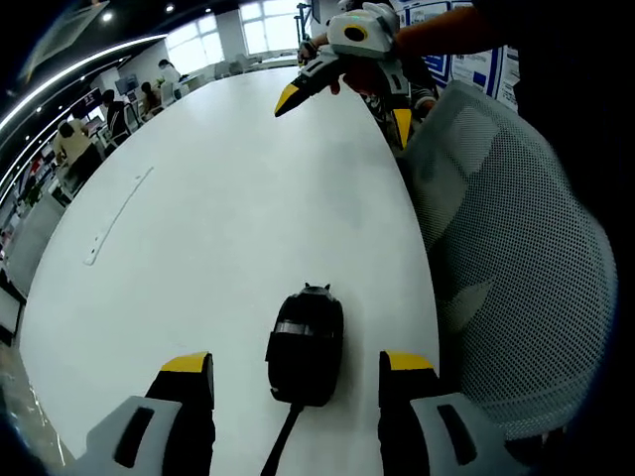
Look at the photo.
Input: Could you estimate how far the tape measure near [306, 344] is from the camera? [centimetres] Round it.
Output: 11 cm
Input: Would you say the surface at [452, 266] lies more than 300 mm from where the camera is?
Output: no
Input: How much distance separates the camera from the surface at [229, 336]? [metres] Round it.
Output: 0.20 m
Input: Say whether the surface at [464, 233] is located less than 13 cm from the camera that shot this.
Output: no
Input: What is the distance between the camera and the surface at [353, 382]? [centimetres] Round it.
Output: 16 cm
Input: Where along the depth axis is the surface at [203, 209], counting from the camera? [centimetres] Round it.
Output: 31 cm
